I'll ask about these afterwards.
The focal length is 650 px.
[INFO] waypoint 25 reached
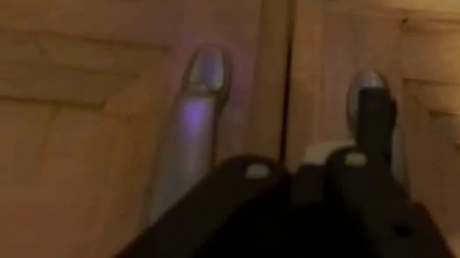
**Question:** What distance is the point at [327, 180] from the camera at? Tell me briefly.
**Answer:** About 125 millimetres from the camera.

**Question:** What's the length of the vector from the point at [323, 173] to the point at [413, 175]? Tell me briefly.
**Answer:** ~79 millimetres

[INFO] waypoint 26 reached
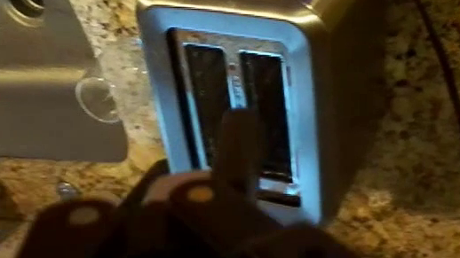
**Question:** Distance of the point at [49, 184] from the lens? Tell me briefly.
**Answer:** About 1208 millimetres from the camera.

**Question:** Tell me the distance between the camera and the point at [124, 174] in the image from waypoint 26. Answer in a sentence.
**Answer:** That's 1084 millimetres.

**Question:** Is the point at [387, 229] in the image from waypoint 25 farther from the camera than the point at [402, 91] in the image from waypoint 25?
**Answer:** No

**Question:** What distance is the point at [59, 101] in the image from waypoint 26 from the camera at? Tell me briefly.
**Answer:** Approximately 1325 millimetres.

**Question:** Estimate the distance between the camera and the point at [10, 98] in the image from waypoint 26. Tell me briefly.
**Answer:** 1421 millimetres from the camera.

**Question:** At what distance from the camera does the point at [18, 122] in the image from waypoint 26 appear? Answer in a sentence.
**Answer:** That's 1324 millimetres.

